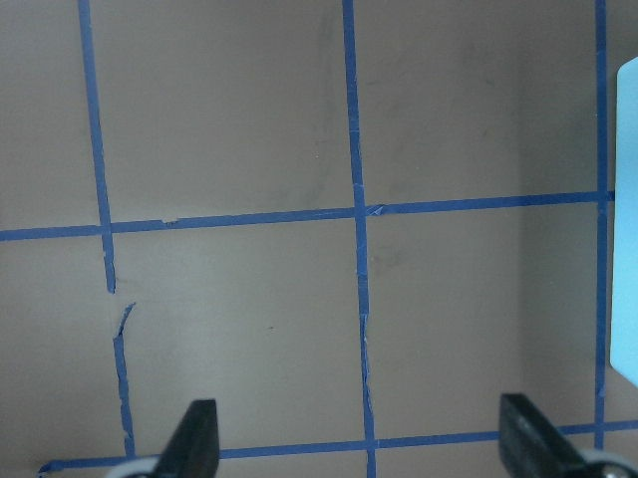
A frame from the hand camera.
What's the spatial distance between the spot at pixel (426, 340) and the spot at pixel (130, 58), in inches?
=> 15.4 in
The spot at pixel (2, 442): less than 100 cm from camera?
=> Yes
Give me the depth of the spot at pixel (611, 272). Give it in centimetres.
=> 45.6 cm
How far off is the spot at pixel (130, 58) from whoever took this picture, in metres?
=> 0.426 m
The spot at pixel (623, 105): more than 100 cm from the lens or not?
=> No
